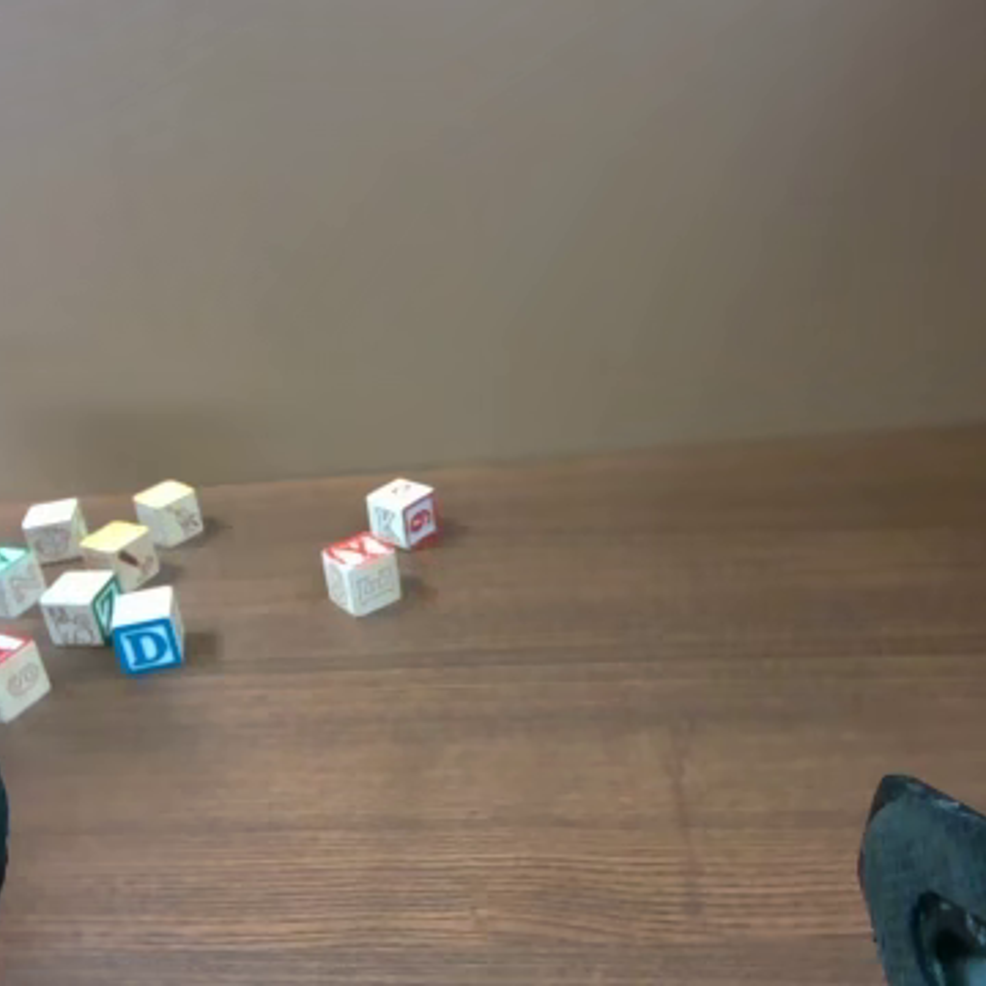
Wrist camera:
<question>If the camera pans right, will the blue-marked cube near column 149, row 617 drift toward the middle of the frame?</question>
<answer>No</answer>
<question>If someone who confuses left with right were asked to point at the object on the right here, which would they point at, the blue-marked cube near column 149, row 617 or the pale block near column 362, row 565?</question>
<answer>The blue-marked cube</answer>
